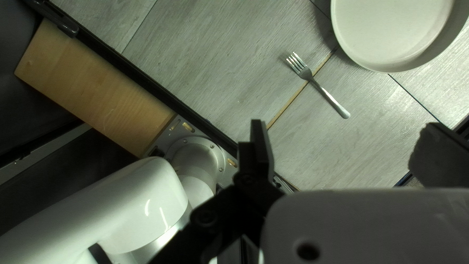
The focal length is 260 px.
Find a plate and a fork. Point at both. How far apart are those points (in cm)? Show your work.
Plate: at (394, 33), depth ≈ 49.4 cm
Fork: at (298, 65), depth ≈ 51.1 cm
Gap across the image ≈ 18.5 cm
Depth gap = 51.1 − 49.4 = 1.7 cm
Straight-line distance = √(gap across the image² + depth gap²) = √(18.5² + 1.7²) = 18.6 cm
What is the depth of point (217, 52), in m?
0.502
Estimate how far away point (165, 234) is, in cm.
26.9
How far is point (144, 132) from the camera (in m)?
0.543
